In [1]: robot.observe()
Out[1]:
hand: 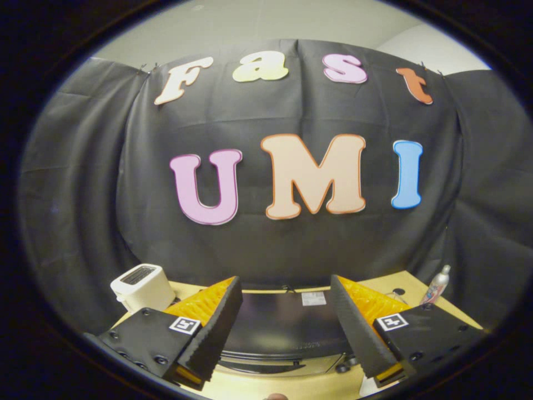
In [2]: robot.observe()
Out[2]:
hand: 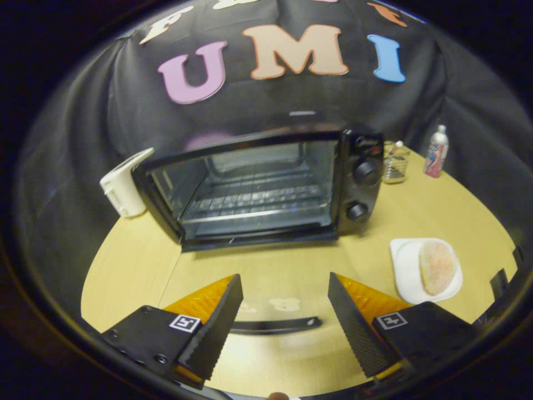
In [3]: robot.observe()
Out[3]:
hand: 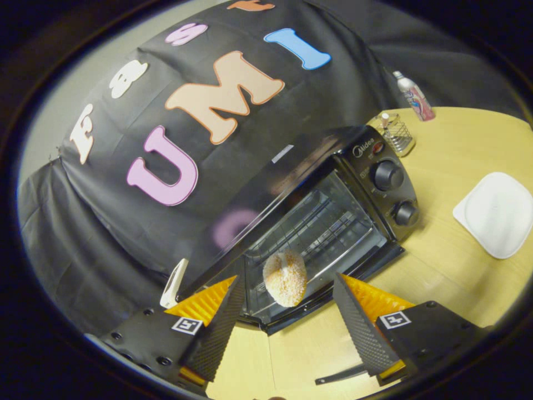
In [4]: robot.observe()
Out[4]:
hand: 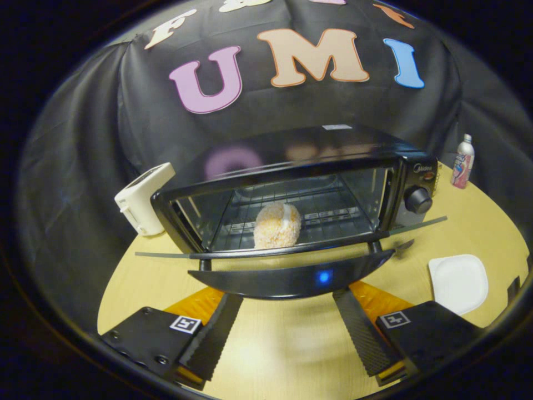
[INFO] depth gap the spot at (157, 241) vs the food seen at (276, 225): 0.211 meters
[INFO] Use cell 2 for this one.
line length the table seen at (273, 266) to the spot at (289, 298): 0.063 meters
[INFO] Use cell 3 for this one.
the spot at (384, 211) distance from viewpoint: 0.172 meters
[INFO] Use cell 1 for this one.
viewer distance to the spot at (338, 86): 0.535 meters
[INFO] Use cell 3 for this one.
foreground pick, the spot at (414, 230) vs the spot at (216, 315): The spot at (216, 315)
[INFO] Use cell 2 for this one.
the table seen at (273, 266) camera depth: 0.257 meters
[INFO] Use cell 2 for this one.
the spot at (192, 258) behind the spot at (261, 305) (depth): 0.090 meters
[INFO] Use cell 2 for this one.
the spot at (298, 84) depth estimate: 0.511 meters
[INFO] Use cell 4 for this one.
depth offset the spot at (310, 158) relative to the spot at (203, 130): -0.447 meters
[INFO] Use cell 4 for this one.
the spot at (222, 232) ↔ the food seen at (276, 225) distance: 0.128 meters
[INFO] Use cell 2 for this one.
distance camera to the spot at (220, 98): 0.556 meters
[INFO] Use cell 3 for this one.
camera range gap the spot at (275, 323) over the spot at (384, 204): 0.053 meters
